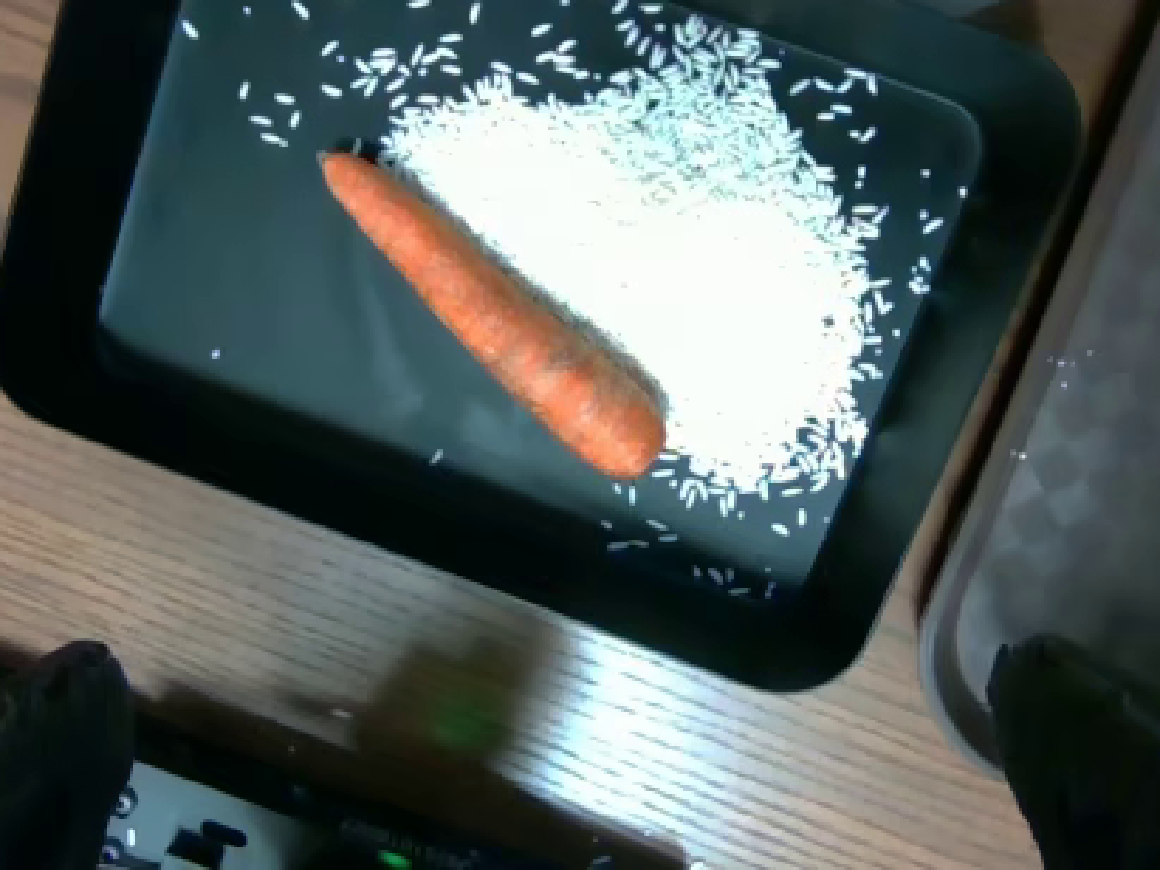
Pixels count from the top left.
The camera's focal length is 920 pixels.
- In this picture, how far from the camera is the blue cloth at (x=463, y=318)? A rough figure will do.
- There isn't a blue cloth in this view.
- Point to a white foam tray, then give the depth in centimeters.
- This image doesn't seem to have a white foam tray in it.
- Give a pixel on the orange carrot, and its distance along the optical axis in centimeters.
- (x=495, y=312), 27 centimeters
- Where in the image can you see a black tray?
- (x=63, y=278)
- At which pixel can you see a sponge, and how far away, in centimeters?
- There isn't a sponge in this view.
